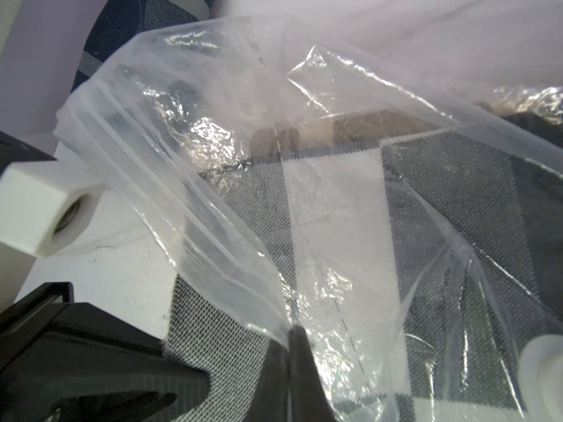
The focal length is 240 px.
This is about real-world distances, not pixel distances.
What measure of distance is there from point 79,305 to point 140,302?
263mm

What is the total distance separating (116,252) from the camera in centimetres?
39.3

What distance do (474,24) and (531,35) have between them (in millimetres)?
52

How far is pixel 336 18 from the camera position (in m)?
0.30

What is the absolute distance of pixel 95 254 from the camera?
1.345ft

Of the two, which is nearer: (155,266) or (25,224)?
(25,224)

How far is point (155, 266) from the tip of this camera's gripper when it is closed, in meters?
0.33

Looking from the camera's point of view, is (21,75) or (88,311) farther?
(21,75)

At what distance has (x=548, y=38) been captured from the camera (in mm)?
225

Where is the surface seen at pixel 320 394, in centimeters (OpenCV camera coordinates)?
(1.1, 4.6, 6.4)

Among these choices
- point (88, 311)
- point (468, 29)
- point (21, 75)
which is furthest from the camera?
point (21, 75)

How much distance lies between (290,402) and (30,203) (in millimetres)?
109

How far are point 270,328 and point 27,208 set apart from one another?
0.15 metres

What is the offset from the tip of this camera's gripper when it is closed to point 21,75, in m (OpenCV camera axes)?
(-0.501, -0.292, 0.366)

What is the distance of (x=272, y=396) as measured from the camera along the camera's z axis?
6.4 cm

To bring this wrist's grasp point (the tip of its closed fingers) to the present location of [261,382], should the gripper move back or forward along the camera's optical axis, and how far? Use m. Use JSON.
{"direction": "back", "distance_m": 0.026}

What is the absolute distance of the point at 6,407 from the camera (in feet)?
0.32

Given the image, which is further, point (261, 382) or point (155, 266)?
point (155, 266)

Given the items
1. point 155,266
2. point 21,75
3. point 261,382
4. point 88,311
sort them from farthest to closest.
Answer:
point 21,75, point 155,266, point 88,311, point 261,382

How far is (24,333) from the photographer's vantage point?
10.5 cm

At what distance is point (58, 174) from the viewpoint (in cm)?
9.7

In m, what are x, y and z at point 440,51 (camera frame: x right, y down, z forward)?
(0.175, -0.164, 0.256)

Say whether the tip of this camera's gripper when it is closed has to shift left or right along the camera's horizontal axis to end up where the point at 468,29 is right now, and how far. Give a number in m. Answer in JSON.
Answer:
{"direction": "right", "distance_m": 0.202}

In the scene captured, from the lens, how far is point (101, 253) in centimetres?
40.4

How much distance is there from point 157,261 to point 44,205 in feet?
0.98

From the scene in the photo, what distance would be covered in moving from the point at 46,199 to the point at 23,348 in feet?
0.20

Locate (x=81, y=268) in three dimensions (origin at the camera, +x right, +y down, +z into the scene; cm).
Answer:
(-34.3, 9.3, 41.5)
